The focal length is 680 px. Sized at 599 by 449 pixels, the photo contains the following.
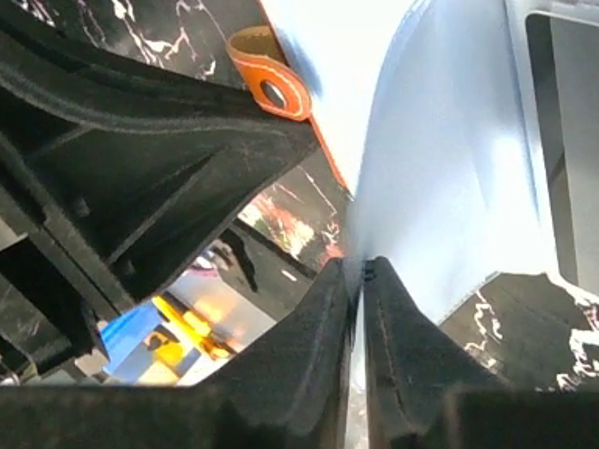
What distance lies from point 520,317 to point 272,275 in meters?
0.23

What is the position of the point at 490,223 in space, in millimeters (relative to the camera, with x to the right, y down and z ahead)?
(49, 0, 168)

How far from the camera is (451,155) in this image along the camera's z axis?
0.479 feet

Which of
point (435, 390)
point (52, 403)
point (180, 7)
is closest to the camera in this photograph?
point (52, 403)

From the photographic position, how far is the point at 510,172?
0.500 ft

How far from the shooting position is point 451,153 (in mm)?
146

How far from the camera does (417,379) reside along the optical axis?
0.08m

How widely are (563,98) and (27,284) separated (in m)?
0.14

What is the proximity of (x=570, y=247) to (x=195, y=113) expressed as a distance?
0.343 feet

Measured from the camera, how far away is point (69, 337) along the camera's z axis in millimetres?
183

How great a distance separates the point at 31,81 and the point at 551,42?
0.11m

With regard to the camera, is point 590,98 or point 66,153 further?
point 66,153

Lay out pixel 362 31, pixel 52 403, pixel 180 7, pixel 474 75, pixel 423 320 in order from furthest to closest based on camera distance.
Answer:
pixel 180 7, pixel 362 31, pixel 474 75, pixel 423 320, pixel 52 403

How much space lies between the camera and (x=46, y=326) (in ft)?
0.58

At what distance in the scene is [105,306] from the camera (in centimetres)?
19.7

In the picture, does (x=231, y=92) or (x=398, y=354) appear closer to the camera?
(x=398, y=354)

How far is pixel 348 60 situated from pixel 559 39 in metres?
0.06

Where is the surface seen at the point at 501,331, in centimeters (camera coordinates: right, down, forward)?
(7.5, 4.0, 24.8)

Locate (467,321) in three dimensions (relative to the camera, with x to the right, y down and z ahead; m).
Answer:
(0.067, 0.038, 0.265)

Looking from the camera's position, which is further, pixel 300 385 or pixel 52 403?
pixel 300 385

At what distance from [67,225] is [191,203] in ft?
0.15

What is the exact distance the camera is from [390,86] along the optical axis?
4.90 inches

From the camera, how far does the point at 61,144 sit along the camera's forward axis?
0.540ft
